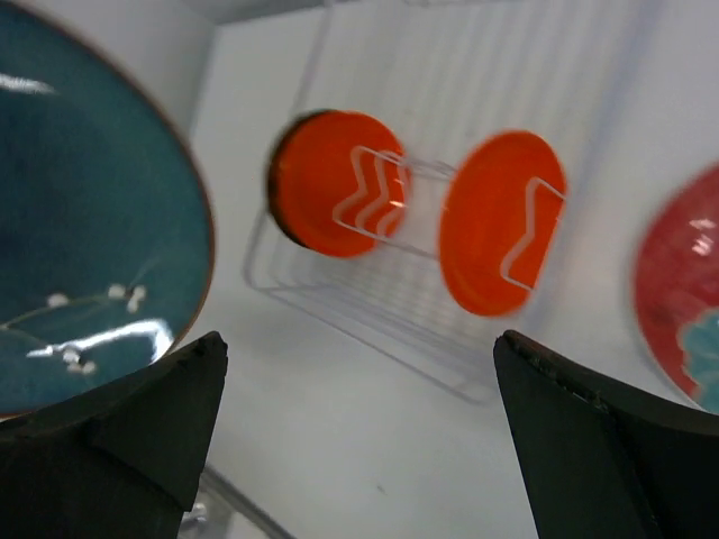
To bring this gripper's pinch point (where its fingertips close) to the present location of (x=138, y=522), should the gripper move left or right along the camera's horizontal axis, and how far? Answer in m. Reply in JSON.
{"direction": "left", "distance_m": 0.045}

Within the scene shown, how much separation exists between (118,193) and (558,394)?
21.9cm

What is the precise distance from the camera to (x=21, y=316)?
238mm

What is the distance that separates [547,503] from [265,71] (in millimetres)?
726

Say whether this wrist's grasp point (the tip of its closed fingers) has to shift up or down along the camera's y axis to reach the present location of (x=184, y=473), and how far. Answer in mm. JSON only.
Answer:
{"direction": "down", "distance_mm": 28}

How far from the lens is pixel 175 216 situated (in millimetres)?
229

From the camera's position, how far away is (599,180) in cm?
38.8

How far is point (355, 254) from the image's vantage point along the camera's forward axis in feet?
1.566

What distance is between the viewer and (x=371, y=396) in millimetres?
498

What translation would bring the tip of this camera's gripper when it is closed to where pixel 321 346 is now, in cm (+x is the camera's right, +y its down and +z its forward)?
(-5.2, 6.9, 40.1)

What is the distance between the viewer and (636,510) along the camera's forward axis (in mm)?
72

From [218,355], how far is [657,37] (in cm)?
44.3

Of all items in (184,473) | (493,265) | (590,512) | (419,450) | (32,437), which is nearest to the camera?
(32,437)

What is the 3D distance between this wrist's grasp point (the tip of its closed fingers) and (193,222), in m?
0.129

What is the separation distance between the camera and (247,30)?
0.742 m

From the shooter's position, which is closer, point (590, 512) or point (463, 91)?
point (590, 512)

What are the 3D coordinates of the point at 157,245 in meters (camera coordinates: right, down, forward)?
(-0.112, -0.015, 0.238)

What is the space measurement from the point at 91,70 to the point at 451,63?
1.329 feet

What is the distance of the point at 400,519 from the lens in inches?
17.95

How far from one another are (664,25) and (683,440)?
444mm

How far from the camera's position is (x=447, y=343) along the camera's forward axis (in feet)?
1.487

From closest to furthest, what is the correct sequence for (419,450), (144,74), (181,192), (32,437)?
(32,437), (181,192), (419,450), (144,74)

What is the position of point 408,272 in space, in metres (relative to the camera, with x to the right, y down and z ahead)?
(0.048, 0.000, 0.492)

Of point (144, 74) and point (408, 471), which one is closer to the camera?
point (408, 471)

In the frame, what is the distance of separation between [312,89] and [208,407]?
0.578 m

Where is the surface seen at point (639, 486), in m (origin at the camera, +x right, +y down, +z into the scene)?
(0.045, 0.035, 0.071)
